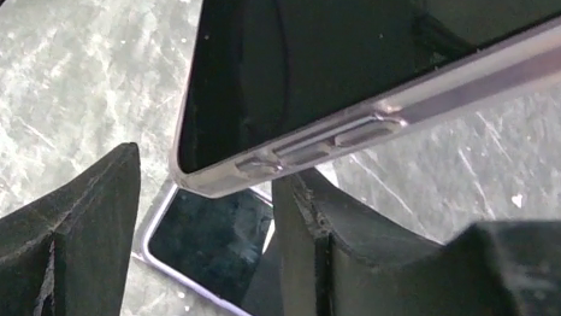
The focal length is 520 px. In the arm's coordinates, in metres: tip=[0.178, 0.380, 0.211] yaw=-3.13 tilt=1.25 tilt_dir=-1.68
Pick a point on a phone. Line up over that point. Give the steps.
Phone: pixel (211, 237)
Spot straight below the gripper: (109, 230)
Offset right in the image ≈ 0.064 m
Offset up in the image ≈ -0.003 m
Image right, in the arm's axes = (cos(yaw), sin(yaw)) = (cos(-3.13), sin(-3.13)) = (-1.000, -0.012)
Image up, in the arm's axes = (-sin(yaw), cos(yaw)) = (0.012, -1.000)
Move = offset right × image right + offset up × image up = 0.064 × (-1.000, -0.012) + (-0.003) × (0.012, -1.000) = (-0.064, 0.002) m
Target = tip + move = (0.178, 0.380) + (-0.064, 0.002) = (0.114, 0.382) m
Length of the move = √((-0.064)² + 0.002²) = 0.064 m
Lined up before the move (within 0.02 m)? 0.064 ≥ 0.02, so no
